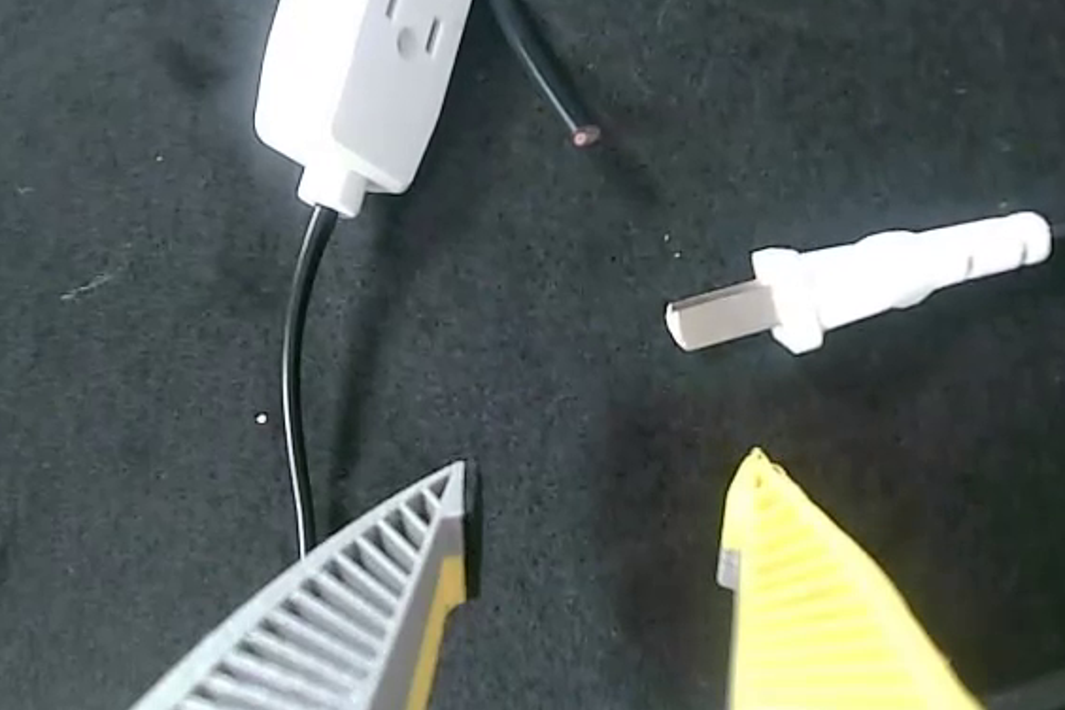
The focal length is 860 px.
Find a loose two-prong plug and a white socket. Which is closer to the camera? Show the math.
Loose two-prong plug: at (854, 276), depth ≈ 12.7 cm
White socket: at (357, 50), depth ≈ 14.9 cm
Compare the depths: 12.7 < 14.9
Answer: loose two-prong plug
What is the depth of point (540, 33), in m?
0.167
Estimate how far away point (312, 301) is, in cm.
17.6
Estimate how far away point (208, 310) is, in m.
0.185
